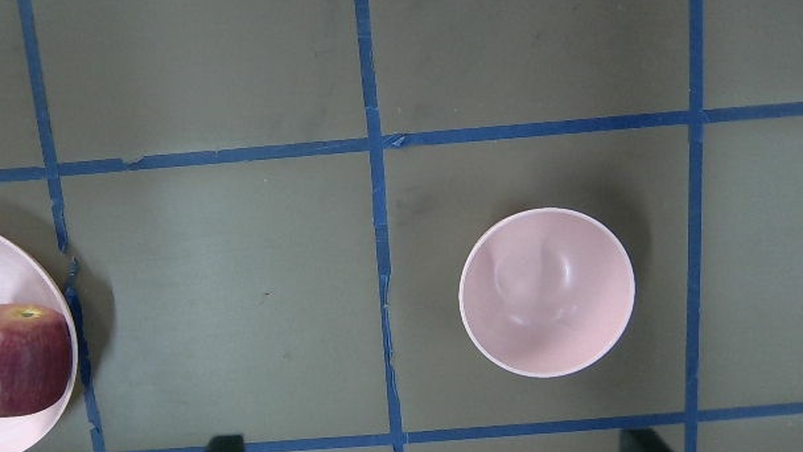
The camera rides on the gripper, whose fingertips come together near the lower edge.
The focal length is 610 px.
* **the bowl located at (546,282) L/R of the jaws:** Right
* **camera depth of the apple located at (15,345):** 41.0 cm
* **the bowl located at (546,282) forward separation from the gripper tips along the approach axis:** 30.7 cm
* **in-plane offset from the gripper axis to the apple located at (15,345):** 26.1 cm to the left and 4.8 cm down
